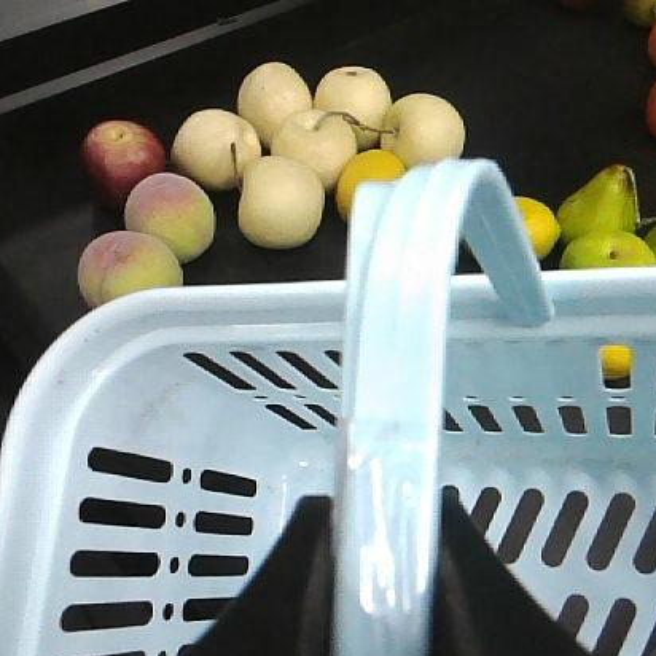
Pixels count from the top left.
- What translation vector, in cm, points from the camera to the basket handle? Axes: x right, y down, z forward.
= (0.5, -1.9, 11.6)
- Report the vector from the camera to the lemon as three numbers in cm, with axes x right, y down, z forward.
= (-0.4, -16.9, 71.5)
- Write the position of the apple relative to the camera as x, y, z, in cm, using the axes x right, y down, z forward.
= (-22.4, -17.4, 69.7)
